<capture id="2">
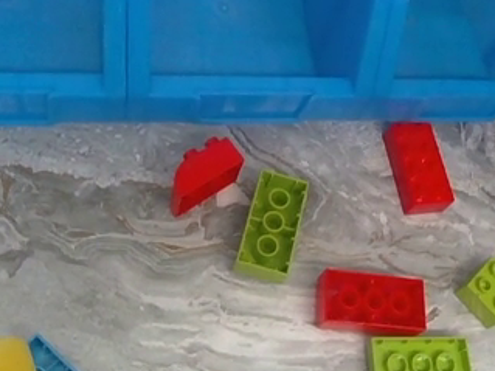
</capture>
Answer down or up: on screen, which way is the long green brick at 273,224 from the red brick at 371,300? up
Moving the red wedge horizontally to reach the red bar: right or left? right
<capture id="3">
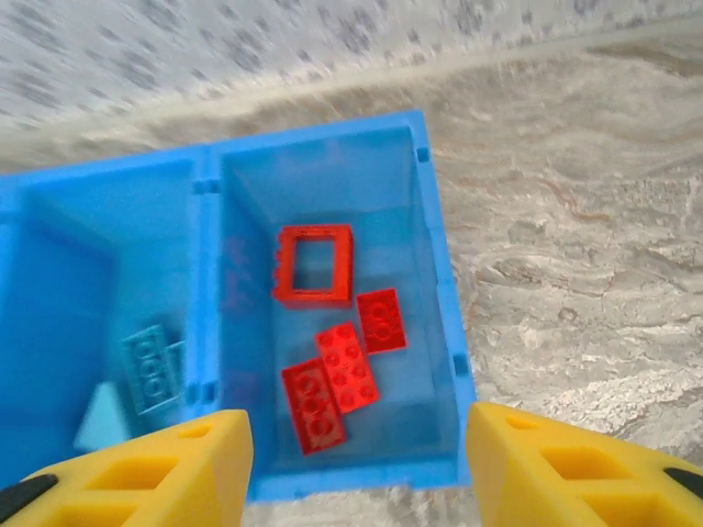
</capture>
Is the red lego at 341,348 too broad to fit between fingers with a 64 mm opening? no
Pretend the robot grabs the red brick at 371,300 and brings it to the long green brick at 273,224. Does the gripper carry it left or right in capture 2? left
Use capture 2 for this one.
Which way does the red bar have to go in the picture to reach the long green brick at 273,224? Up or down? down
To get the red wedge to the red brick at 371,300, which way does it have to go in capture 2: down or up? down
